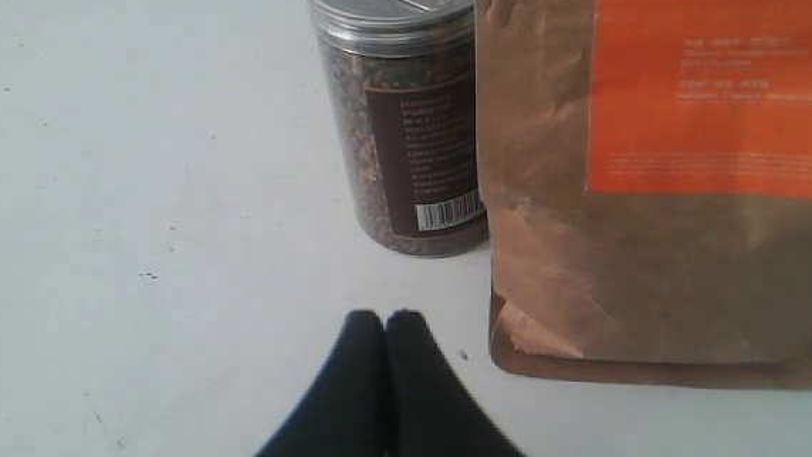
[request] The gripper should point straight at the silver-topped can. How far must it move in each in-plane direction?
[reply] To center the silver-topped can on the tool axis, the gripper moves 0.007 m to the right and 0.019 m up.
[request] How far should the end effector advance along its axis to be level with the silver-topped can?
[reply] The along-axis distance from the fingertips to the silver-topped can works out to 0.134 m.
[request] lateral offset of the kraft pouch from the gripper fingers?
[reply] Lining my fingers up with the kraft pouch takes a sideways move of 0.077 m to the right.
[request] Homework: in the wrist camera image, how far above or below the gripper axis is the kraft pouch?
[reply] The end-effector-frame vertical offset from the gripper line to the kraft pouch comes out to 0.011 m up.
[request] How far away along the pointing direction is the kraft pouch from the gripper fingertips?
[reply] The kraft pouch lies ahead of the gripper tips, along the gripper axis, by 0.083 m.
